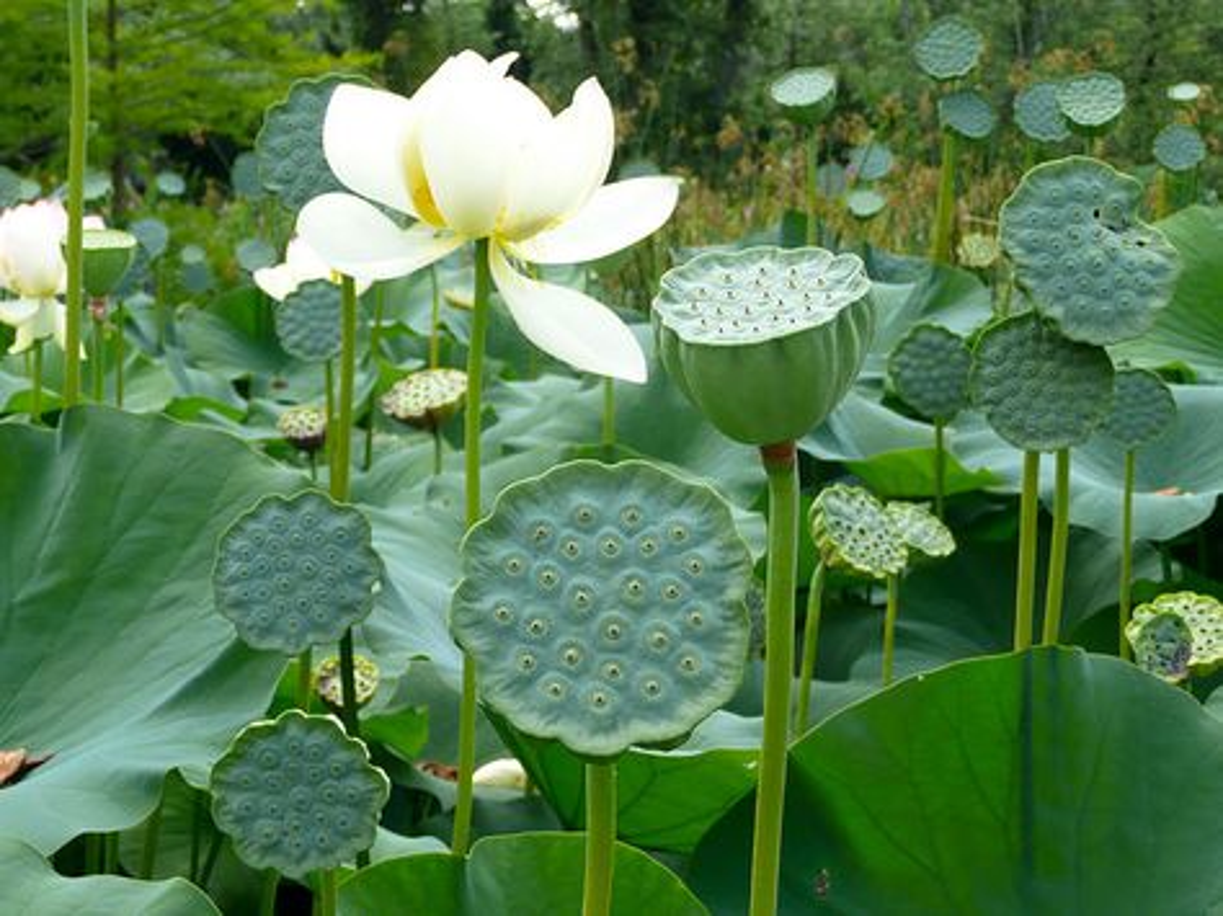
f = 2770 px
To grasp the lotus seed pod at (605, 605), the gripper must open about 0.11 m.
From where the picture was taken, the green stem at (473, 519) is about 1.35 m away.
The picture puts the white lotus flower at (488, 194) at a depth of 1.29 m.
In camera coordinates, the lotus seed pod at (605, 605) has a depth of 1.02 m.
